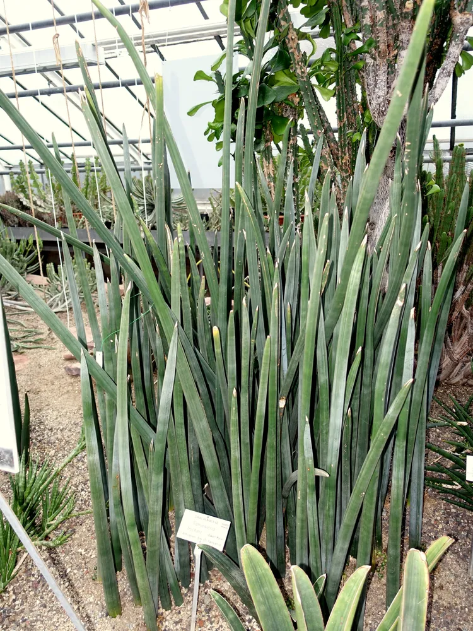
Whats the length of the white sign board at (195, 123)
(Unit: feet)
Around 3ft
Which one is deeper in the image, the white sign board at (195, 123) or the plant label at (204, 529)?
The white sign board
